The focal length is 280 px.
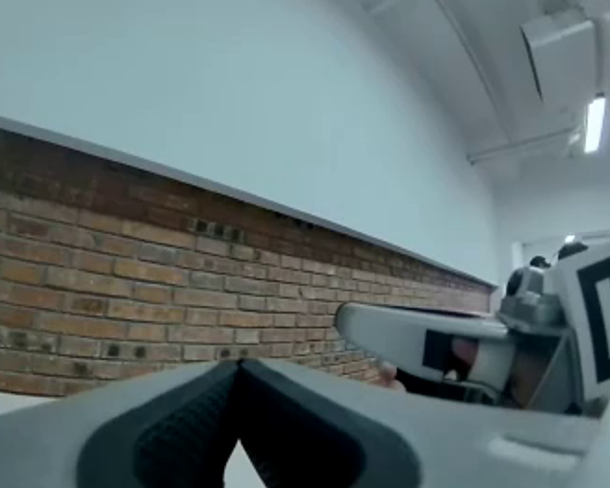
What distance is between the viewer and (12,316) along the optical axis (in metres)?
0.444

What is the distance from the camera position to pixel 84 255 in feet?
1.950

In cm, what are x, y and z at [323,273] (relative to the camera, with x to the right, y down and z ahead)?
(8.6, 13.6, 130.0)

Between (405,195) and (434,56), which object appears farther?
(434,56)

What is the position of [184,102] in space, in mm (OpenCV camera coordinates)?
(-329, -405, 686)

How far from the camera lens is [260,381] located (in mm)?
92

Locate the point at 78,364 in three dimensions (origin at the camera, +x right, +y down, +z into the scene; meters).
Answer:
(-0.578, 0.337, 0.558)

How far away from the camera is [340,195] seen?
1191 mm

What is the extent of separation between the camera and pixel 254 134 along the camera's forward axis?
869 mm

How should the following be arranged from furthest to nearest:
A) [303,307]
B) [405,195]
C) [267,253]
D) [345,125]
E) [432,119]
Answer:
[432,119] → [405,195] → [345,125] → [303,307] → [267,253]

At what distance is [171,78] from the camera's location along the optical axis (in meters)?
0.656

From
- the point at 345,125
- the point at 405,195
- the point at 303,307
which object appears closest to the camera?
the point at 303,307

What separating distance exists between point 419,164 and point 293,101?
4.182 feet

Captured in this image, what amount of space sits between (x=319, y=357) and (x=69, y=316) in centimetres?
101.7

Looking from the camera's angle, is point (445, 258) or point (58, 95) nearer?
point (58, 95)

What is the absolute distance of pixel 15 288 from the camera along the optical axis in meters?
0.456

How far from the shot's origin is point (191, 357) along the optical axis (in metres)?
0.807

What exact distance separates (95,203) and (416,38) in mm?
2750

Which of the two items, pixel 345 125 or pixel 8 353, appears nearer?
pixel 8 353

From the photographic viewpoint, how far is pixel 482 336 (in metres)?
0.140

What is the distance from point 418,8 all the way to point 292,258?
7.367 ft

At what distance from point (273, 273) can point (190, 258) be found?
1.156 ft

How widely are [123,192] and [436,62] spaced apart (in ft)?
9.616
